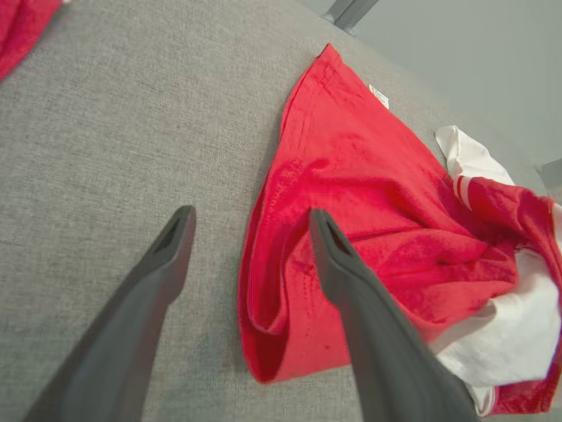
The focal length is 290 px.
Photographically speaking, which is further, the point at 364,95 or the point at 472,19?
the point at 472,19

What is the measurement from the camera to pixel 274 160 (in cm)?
15.8

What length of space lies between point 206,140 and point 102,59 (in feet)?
0.214

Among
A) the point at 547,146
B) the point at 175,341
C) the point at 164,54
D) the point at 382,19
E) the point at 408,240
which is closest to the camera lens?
the point at 175,341

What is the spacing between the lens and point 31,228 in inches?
3.74

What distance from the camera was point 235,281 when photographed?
0.139 metres

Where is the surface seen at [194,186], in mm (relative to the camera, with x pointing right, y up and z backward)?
(-44, 13, -140)

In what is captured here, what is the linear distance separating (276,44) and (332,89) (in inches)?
2.23

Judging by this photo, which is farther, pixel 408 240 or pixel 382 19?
pixel 382 19

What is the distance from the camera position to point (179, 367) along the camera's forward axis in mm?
116

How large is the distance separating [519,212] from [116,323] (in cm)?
26.2

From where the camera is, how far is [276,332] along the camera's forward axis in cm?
12.4

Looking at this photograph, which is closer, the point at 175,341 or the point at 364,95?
the point at 175,341

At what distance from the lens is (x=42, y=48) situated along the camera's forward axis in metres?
0.112

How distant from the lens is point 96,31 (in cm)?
13.2

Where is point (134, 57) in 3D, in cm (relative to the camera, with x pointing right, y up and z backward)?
(-7.8, 8.2, -14.0)

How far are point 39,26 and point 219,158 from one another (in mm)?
103

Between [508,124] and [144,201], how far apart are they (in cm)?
107.0

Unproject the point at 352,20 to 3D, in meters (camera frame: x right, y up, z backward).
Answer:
(0.146, 0.387, -0.585)

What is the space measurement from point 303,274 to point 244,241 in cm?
3.4

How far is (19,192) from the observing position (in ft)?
0.311

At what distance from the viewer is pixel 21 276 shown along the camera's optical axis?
9.0cm

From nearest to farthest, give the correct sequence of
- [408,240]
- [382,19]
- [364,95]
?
[408,240] → [364,95] → [382,19]
